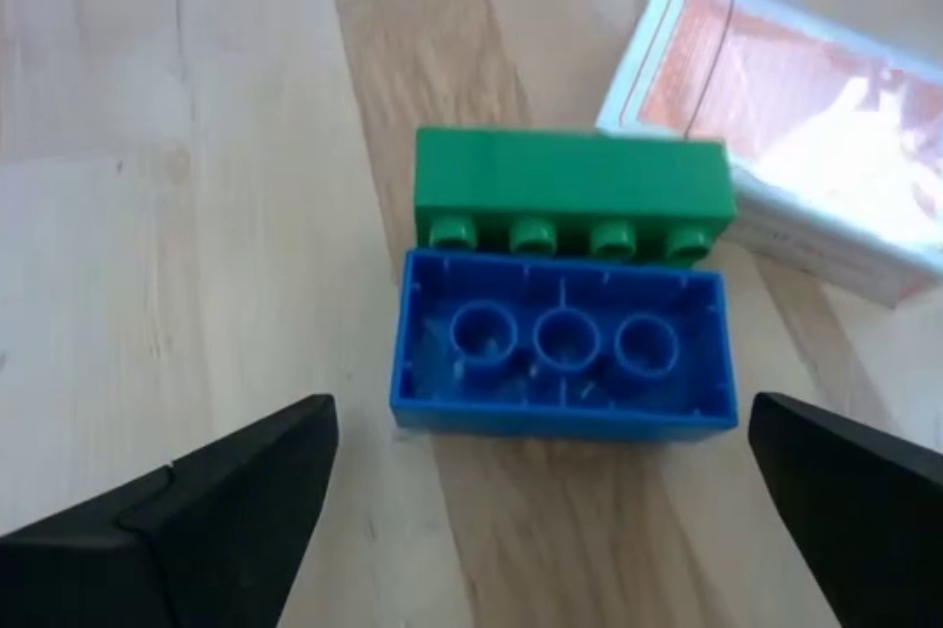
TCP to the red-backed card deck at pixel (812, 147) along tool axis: 4.6 cm.
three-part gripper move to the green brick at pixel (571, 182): Right by 0.4 cm, up by 4.3 cm, forward by 1.7 cm.
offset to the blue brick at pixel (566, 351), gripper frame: Right by 0.3 cm, up by 1.1 cm, forward by 0.6 cm.
